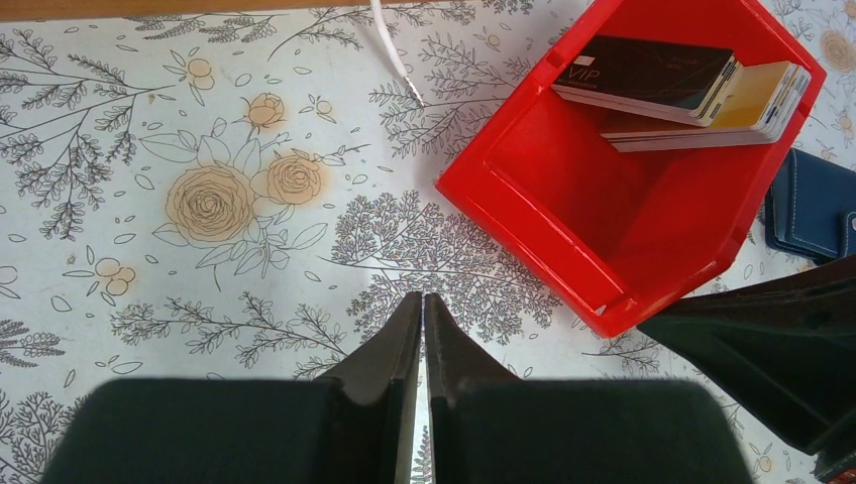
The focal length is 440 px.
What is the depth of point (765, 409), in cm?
18.4
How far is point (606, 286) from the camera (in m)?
0.215
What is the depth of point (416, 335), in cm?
10.4
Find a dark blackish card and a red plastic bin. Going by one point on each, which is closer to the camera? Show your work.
Dark blackish card: pixel (661, 73), depth ≈ 24.2 cm
Red plastic bin: pixel (622, 224), depth ≈ 26.9 cm
Compare the depths: 24.2 < 26.9
Answer: dark blackish card
